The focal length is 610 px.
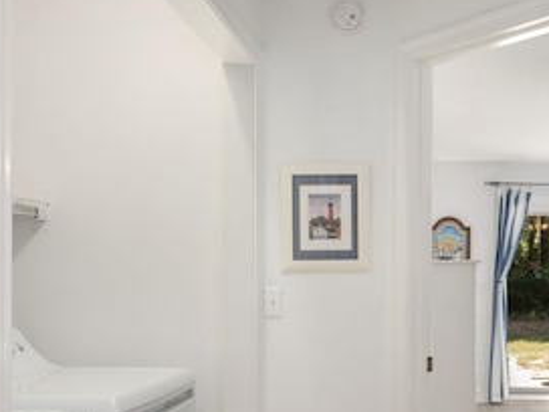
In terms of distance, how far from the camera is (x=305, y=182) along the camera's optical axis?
101 inches

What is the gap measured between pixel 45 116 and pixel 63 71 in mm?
191

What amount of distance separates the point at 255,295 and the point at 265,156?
22.8 inches

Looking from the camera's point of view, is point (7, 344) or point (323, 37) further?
point (323, 37)

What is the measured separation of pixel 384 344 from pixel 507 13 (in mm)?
1350

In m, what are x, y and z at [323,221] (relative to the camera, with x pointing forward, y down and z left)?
(2.53, 0.07, -0.21)

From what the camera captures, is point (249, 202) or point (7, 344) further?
point (249, 202)

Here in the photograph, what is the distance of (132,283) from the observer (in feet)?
8.60

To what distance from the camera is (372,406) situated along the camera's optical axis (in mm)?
2426

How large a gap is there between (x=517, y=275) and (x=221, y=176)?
533 cm

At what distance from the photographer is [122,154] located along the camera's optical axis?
269 centimetres

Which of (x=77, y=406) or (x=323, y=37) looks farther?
(x=323, y=37)

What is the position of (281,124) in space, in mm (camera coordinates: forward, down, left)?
(2631, -330, -50)

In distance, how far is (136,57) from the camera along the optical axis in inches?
107

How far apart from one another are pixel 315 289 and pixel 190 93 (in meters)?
0.94

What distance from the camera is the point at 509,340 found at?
22.3ft

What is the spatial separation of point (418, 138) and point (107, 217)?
1.29 metres

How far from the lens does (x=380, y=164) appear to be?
251 cm

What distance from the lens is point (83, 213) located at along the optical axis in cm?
269

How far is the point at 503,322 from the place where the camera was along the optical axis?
20.5 ft

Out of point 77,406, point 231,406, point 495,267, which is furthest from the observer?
point 495,267

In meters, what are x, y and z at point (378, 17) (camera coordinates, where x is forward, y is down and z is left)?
(2.58, -0.77, -0.44)

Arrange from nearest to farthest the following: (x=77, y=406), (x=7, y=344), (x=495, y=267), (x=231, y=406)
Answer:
(x=7, y=344)
(x=77, y=406)
(x=231, y=406)
(x=495, y=267)
